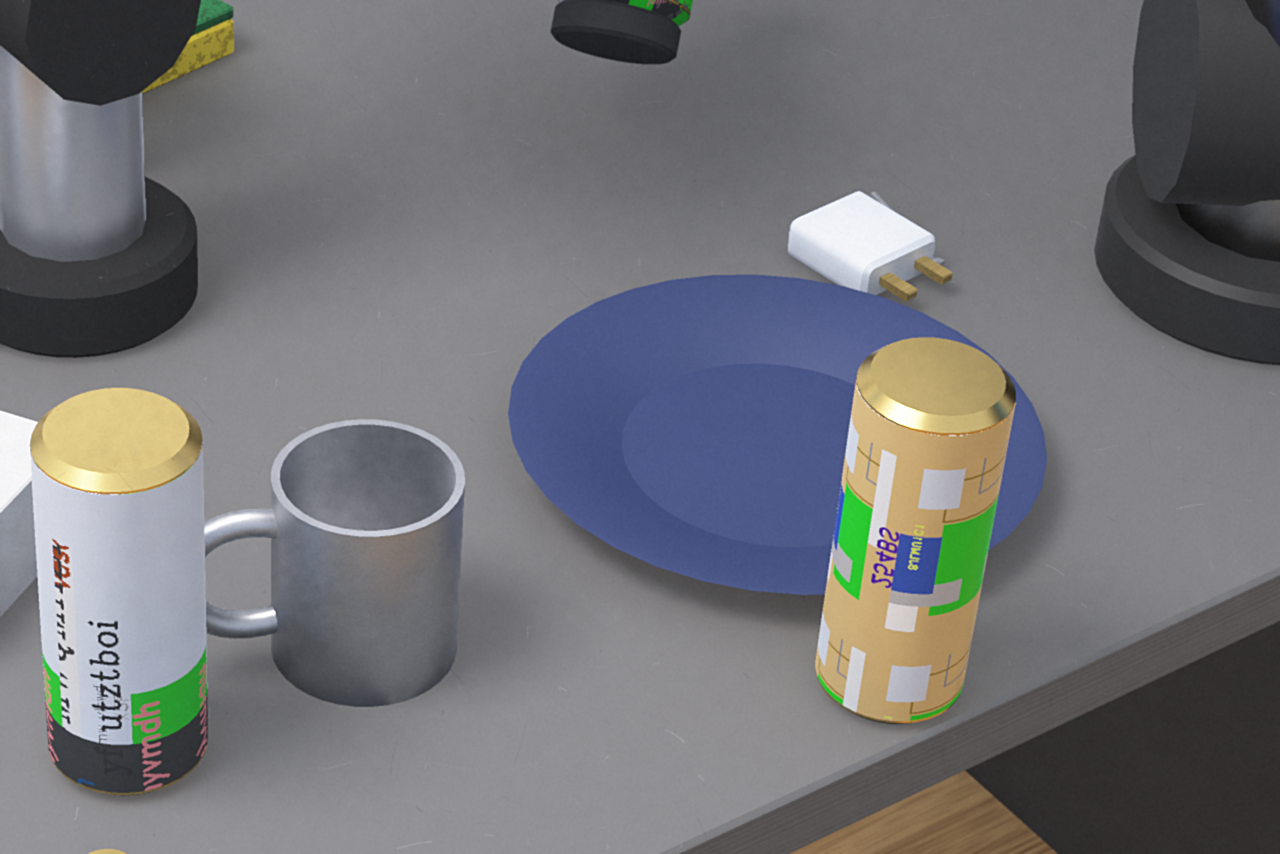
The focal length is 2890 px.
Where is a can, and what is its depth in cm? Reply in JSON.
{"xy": [121, 588], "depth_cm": 90.3}
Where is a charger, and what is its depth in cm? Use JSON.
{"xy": [865, 247], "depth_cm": 123.3}
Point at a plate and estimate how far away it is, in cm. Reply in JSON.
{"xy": [723, 423], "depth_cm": 114.8}
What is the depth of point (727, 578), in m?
1.048
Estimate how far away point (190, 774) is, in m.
0.970
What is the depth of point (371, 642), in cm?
98.7
